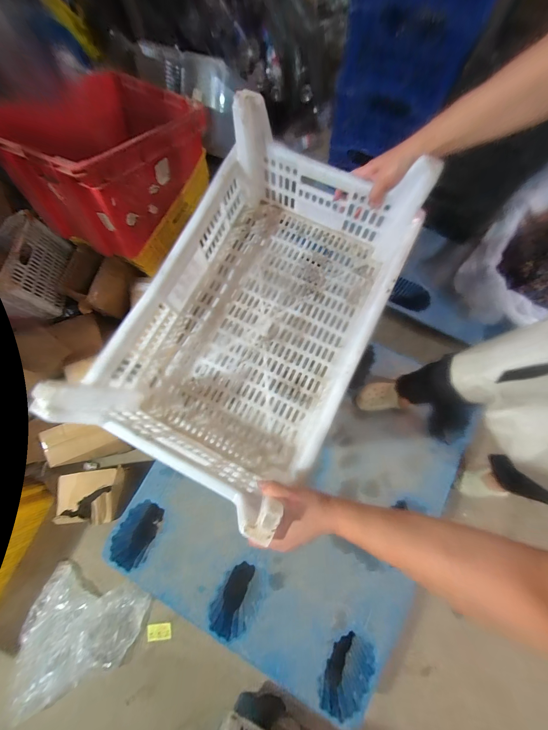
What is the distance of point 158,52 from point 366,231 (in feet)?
3.310

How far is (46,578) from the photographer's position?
38.36 inches

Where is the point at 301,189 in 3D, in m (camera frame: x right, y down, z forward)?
(0.057, -0.362, 0.503)

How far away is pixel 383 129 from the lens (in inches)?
35.87

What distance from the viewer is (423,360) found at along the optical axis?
1.145m

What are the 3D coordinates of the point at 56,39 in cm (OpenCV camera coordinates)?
(-62.3, -93.3, 69.8)

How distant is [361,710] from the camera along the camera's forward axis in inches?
32.11

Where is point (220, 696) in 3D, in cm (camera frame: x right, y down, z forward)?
(-21.9, 135.7, 99.8)

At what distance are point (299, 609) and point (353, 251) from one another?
116.2 centimetres

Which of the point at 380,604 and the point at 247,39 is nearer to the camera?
the point at 380,604

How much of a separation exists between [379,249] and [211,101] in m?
0.943

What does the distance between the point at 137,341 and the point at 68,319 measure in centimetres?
87.7

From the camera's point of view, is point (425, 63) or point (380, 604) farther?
point (380, 604)

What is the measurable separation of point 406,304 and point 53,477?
1.648m

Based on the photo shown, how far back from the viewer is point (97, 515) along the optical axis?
0.867 m

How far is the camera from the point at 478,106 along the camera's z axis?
31.3 cm

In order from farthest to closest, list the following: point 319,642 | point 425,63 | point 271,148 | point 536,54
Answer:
point 319,642 > point 425,63 > point 271,148 > point 536,54

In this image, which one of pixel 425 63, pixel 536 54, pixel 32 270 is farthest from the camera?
pixel 32 270

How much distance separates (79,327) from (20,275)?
243 mm

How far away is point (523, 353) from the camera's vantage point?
0.416 meters

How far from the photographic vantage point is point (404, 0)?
24.40 inches

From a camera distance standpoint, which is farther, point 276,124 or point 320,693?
point 276,124

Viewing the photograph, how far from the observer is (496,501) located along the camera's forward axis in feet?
3.522
